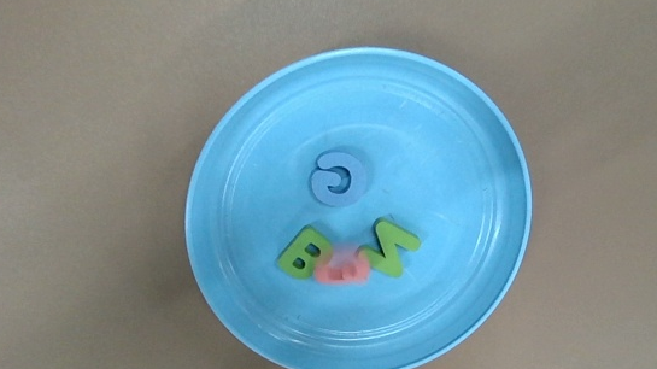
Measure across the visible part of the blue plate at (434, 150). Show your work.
Physical size ≈ 19.4 cm
Edge pixels: (186, 213), (529, 213)
Size in the image = 529 − 186 = 343 px
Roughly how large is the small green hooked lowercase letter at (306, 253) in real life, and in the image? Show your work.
Physical size ≈ 3.1 cm
Edge pixels: (289, 274), (321, 235)
Size in the image = √((321 − 289)² + (274 − 235)²) = 50 px
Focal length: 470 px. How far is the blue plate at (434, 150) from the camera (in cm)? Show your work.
Depth = focal length × physical size ÷ size in the image = 470 × 19.4 ÷ 343 = 26.6 cm
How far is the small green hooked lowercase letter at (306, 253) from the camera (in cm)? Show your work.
Depth = focal length × physical size ÷ size in the image = 470 × 3.1 ÷ 50 = 29.1 cm
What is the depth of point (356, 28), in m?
0.246
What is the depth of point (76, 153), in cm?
24.6
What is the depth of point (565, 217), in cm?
31.0
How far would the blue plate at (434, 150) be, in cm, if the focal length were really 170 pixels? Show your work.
Depth = focal length × physical size ÷ size in the image = 170 × 19.4 ÷ 343 = 9.6 cm
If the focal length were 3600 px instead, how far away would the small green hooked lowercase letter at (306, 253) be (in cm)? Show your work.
Depth = focal length × physical size ÷ size in the image = 3600 × 3.1 ÷ 50 = 223.2 cm
